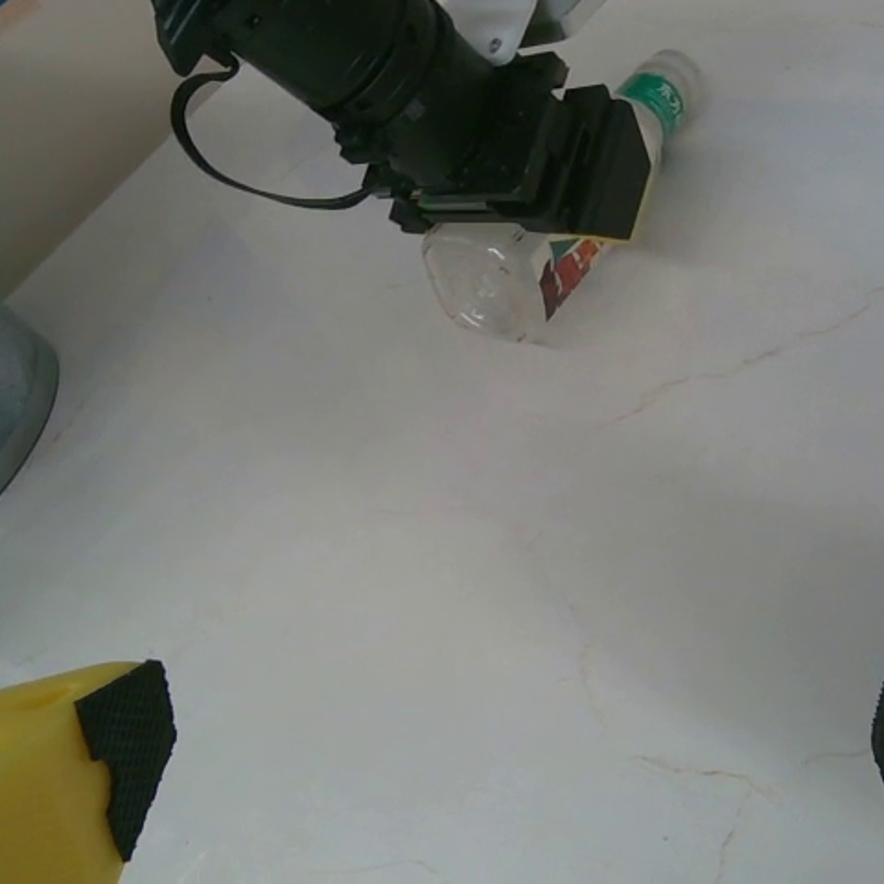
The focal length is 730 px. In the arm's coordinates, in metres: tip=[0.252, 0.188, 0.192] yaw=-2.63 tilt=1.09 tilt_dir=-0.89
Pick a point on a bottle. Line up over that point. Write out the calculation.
Bottle: pixel (501, 277)
Where the gripper would land: (688, 839)
Gap right in the image ≈ -0.048 m
Gap up in the image ≈ 0.214 m
Image right, in the arm's axes = (cos(yaw), sin(yaw)) = (cos(-2.63), sin(-2.63)) = (-0.872, -0.490)
Image up, in the arm's axes = (-sin(yaw), cos(yaw)) = (0.490, -0.872)
Move = gap right · image right + gap up · image up = -0.048 · (-0.872, -0.490) + 0.214 · (0.490, -0.872) = (0.147, -0.163) m
New position = tip + move = (0.252, 0.188) + (0.147, -0.163) = (0.399, 0.025) m
Length of the move = √(0.147² + (-0.163)²) = 0.219 m
Already lined up (within 0.02 m)? 0.219 ≥ 0.02, so no
